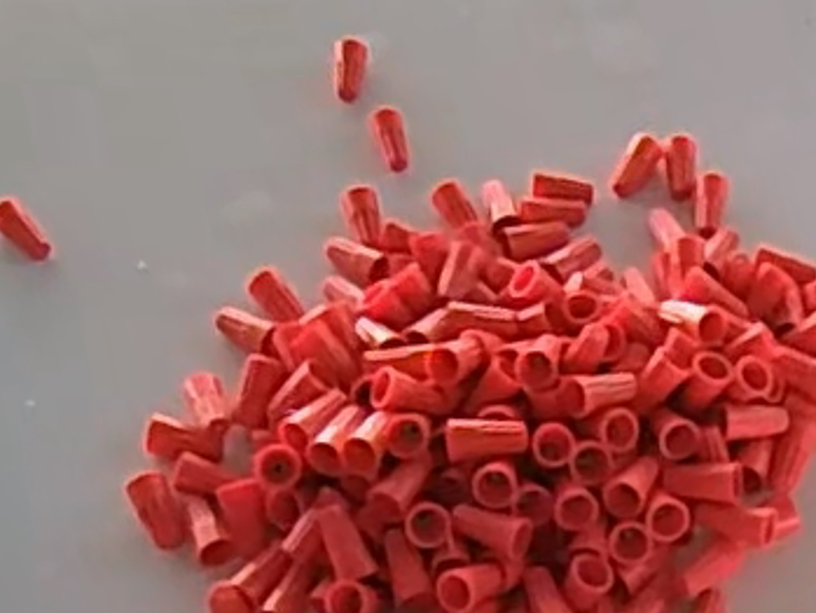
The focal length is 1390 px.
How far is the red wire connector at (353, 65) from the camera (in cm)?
51.1
